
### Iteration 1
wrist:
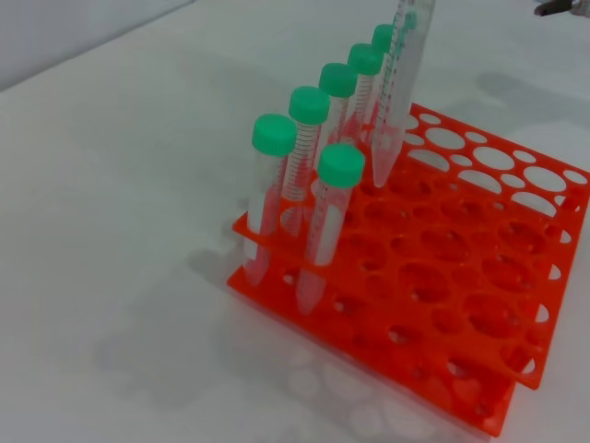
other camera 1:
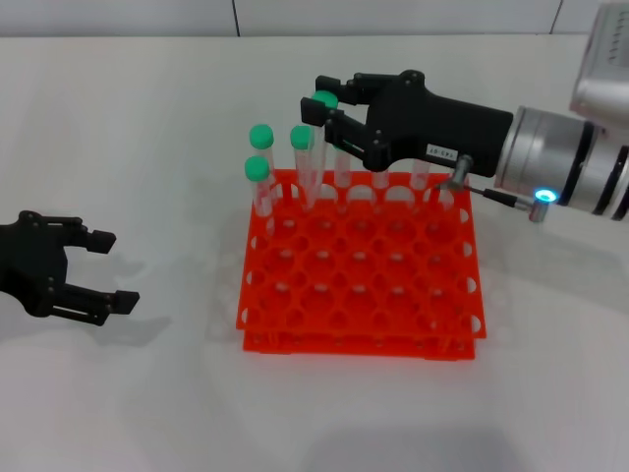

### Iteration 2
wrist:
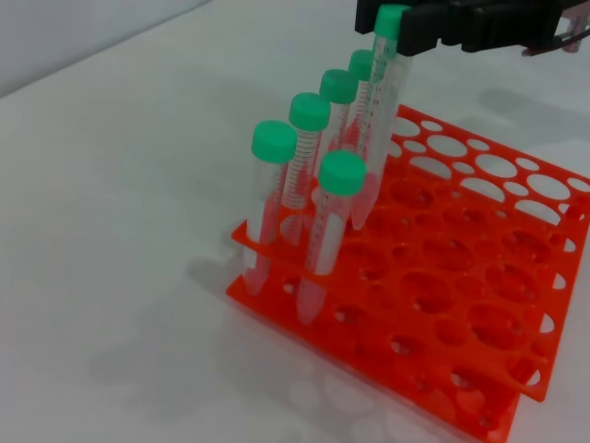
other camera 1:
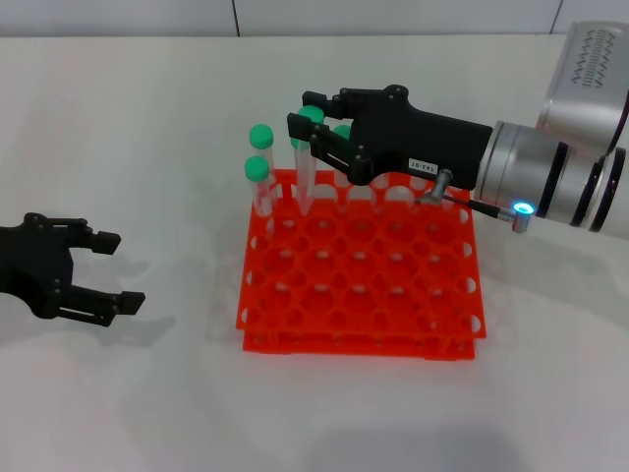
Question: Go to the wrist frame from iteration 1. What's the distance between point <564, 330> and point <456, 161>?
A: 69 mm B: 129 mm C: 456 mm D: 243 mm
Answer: B

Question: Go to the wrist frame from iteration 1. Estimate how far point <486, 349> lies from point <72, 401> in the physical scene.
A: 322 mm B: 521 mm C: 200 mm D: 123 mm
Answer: C

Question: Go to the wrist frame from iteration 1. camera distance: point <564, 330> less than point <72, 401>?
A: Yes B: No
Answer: B

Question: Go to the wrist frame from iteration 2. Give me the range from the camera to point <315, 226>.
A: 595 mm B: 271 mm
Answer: B

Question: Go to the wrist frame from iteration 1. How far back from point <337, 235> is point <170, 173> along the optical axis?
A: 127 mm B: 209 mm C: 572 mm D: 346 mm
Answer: A

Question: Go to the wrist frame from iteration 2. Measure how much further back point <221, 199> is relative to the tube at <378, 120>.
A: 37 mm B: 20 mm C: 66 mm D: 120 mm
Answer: D

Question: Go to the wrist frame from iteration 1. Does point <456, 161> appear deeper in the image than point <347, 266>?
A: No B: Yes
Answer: B

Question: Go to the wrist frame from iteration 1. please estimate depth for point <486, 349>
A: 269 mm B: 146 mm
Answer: A

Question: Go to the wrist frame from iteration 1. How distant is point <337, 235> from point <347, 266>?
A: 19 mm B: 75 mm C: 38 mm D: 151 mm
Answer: A

